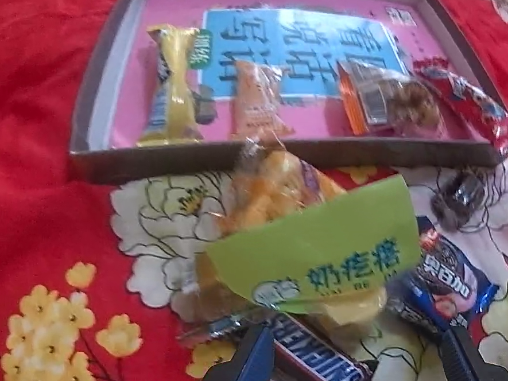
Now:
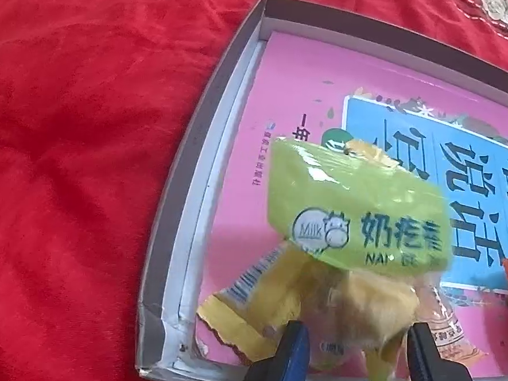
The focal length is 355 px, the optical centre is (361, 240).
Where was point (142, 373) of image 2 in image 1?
[74, 152]
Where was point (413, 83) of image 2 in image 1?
out of view
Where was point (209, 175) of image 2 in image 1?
[117, 70]
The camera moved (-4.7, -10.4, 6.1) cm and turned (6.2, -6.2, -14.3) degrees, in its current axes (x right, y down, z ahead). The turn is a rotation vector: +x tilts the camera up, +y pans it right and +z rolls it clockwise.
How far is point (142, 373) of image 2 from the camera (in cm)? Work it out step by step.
Same point in image 1: (74, 152)
Lens distortion: too large to triangulate
Depth ≈ 9.0 cm
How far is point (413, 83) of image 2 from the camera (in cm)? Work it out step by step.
Same point in image 1: out of view, so can't triangulate
Depth ≈ 23.2 cm
